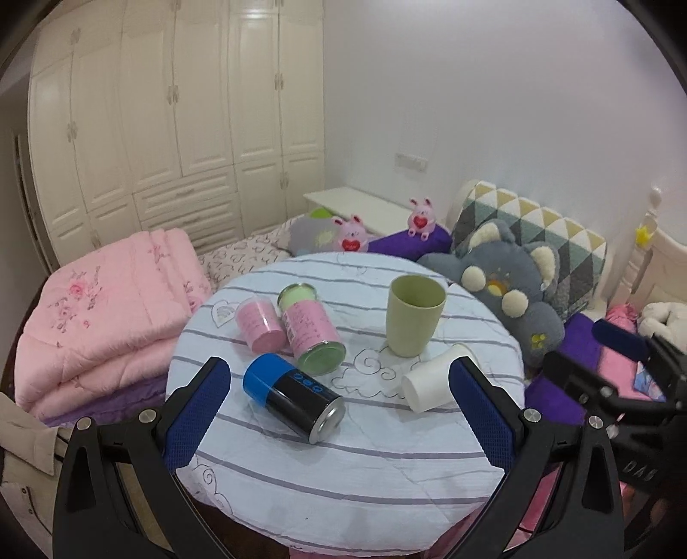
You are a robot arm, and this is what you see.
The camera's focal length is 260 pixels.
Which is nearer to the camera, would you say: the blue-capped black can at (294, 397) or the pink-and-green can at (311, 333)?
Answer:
blue-capped black can
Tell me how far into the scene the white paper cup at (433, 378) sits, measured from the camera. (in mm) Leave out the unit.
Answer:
272
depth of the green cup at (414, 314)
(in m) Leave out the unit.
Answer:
0.311
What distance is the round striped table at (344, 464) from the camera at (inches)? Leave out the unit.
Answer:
9.3
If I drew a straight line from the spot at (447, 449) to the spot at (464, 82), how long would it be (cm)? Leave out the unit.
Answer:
143.5
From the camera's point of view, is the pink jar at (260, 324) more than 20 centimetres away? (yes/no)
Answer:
yes
